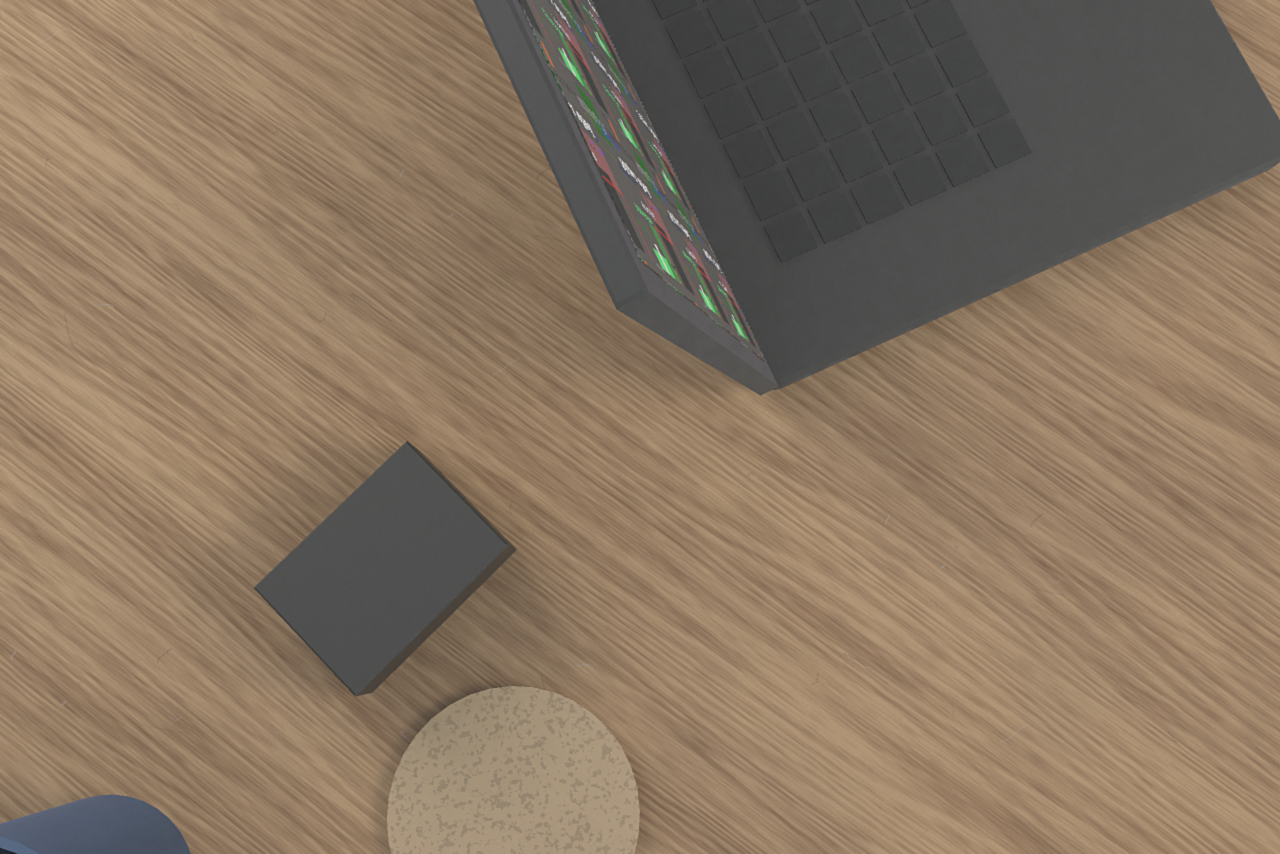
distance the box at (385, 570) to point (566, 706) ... 3.4 inches
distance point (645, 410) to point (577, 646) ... 3.8 inches
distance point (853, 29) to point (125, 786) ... 16.2 inches
